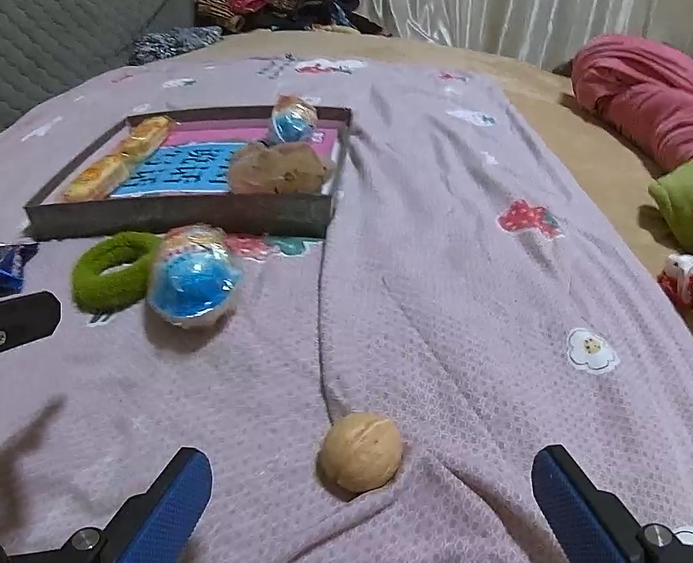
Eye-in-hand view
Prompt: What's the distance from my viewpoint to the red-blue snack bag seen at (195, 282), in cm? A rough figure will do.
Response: around 19 cm

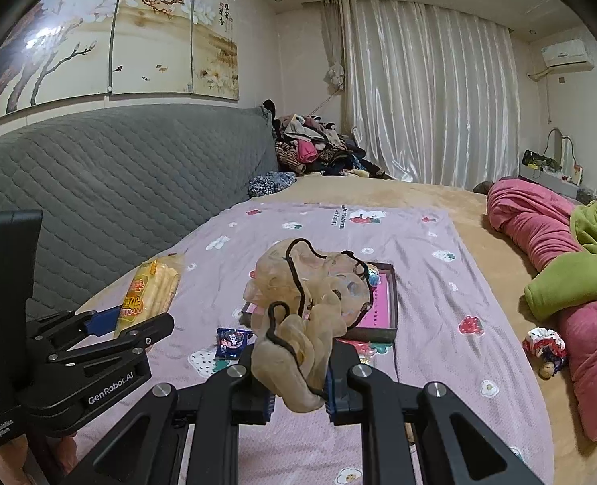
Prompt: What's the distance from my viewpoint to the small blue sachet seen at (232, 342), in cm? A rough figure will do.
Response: around 40 cm

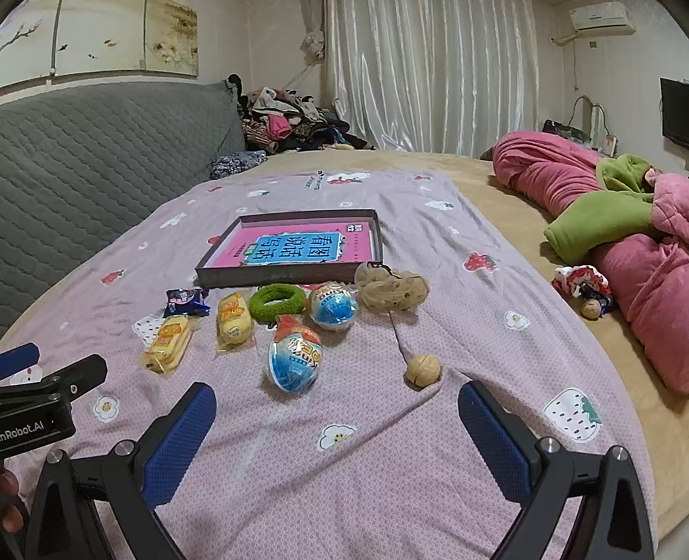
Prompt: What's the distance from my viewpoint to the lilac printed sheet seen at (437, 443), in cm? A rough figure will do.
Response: around 21 cm

